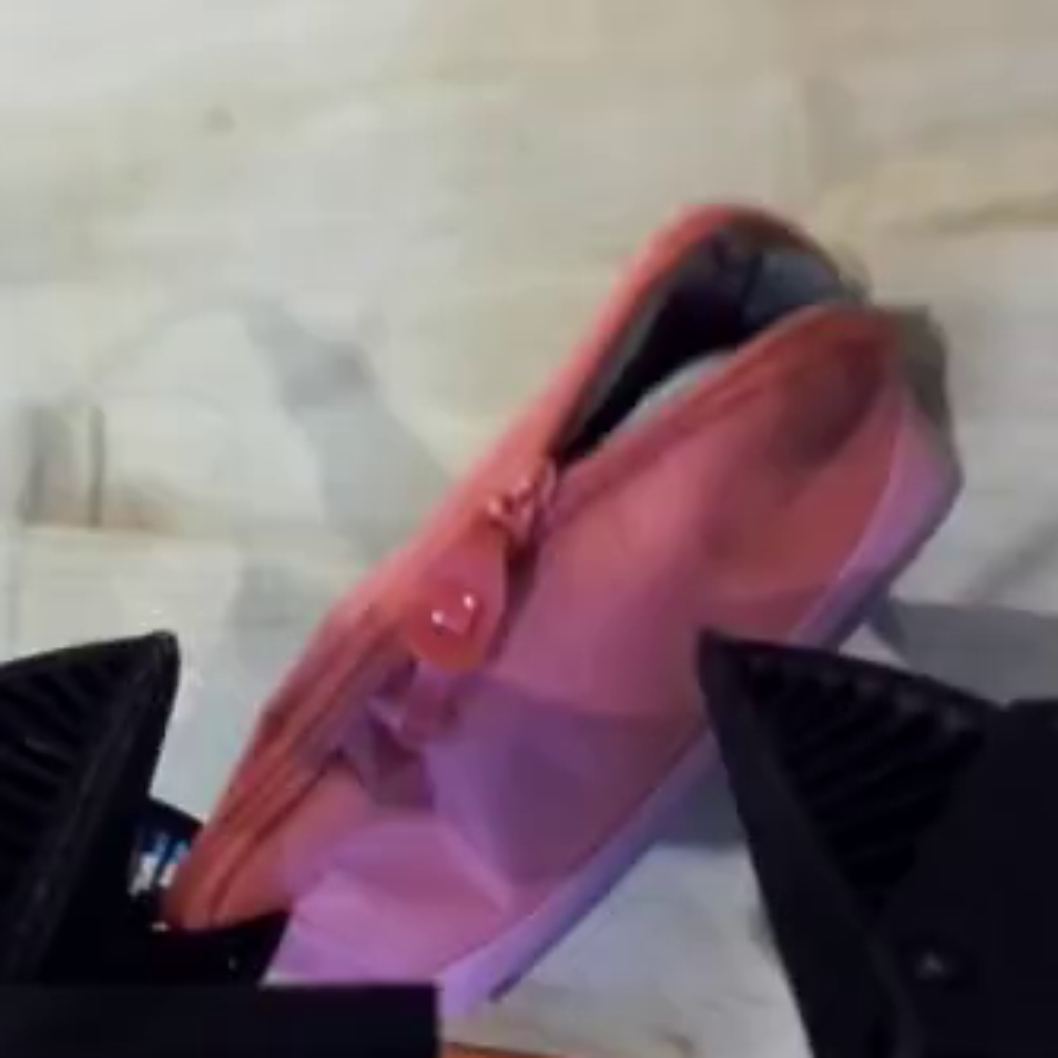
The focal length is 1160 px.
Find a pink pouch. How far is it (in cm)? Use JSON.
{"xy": [713, 490], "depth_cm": 22.6}
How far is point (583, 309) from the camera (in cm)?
32.7
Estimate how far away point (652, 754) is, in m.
0.250
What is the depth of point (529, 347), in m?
0.335
